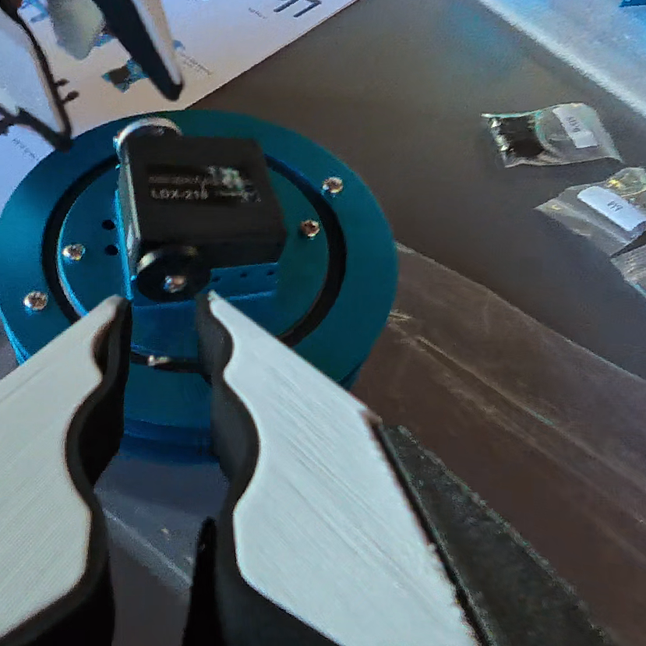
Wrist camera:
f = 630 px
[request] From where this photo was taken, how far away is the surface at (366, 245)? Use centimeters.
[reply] approx. 20.0 centimeters
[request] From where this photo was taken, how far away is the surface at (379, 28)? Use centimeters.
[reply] approx. 39.7 centimeters
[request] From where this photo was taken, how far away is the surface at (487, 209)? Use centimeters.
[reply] approx. 32.8 centimeters
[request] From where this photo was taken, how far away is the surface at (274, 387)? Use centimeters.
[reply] approx. 10.3 centimeters
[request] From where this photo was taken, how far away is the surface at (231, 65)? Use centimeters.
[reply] approx. 35.8 centimeters
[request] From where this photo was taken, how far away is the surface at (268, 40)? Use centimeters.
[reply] approx. 37.5 centimeters
